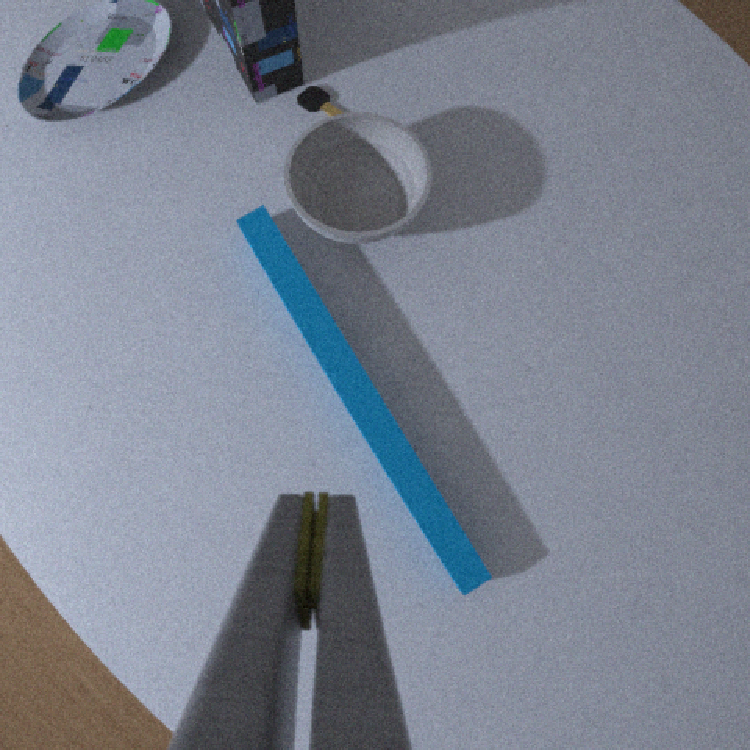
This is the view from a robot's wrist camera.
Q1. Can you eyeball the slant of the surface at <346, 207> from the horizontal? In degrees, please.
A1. 0

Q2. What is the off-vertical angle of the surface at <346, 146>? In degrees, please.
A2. 28

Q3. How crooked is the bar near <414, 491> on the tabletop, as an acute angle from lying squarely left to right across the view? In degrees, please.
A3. 59

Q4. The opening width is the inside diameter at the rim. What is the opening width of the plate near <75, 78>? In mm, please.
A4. 143

